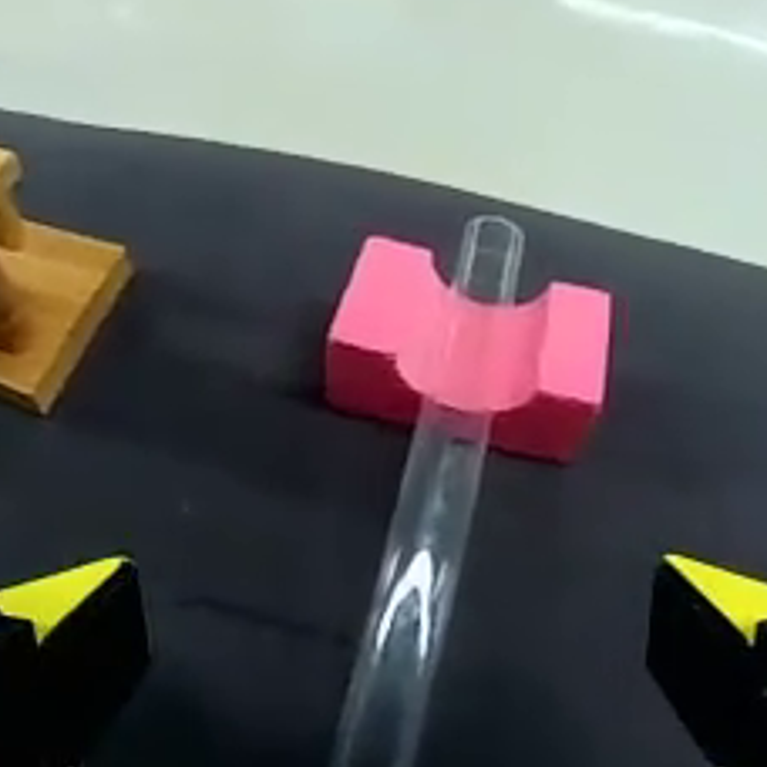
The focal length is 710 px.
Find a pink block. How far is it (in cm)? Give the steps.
Location: (523, 361)
Edges: (333, 317), (604, 383)
Size in the image = √((604 - 333)² + (383 - 317)²) = 279 px
Actual size ≈ 7.9 cm
Depth = focal length · actual size / size in the image = 710 · 7.9 / 279 = 20.1 cm
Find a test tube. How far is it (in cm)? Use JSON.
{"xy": [428, 536], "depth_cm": 18.6}
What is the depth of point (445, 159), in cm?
156.5
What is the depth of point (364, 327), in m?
0.199
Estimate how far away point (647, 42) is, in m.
2.024
